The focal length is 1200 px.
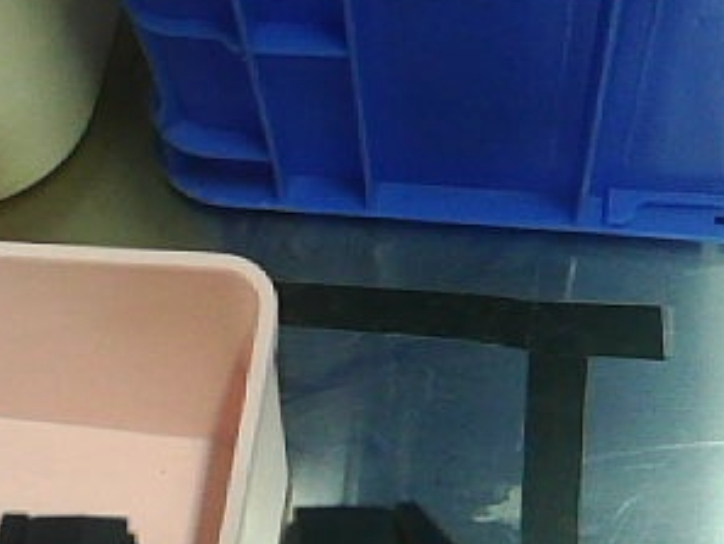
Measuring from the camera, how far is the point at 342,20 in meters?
0.349

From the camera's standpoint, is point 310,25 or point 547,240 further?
point 547,240

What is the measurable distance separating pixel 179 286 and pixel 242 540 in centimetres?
6.6

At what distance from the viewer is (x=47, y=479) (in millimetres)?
366

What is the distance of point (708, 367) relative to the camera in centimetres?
38.4

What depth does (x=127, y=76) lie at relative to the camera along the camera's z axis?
0.464 metres

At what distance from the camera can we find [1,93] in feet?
1.239

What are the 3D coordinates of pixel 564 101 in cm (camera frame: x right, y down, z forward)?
(5.9, -5.0, 36.6)

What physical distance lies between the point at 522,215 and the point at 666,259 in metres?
0.047

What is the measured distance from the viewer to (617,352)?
389 mm

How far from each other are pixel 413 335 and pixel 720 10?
0.135 meters

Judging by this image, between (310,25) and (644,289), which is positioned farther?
(644,289)

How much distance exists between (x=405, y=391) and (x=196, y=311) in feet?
0.329

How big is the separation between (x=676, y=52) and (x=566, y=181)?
0.068 m

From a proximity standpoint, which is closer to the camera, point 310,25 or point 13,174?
point 310,25

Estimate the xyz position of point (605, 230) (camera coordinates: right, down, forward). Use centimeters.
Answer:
(7.8, -1.3, 40.3)

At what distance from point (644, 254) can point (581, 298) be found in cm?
2.6

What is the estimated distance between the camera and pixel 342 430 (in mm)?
382

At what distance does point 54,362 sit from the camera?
1.123ft

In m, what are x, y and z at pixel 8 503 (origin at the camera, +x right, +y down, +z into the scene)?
(-0.109, 0.072, 0.362)

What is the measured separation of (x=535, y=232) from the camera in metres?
0.414
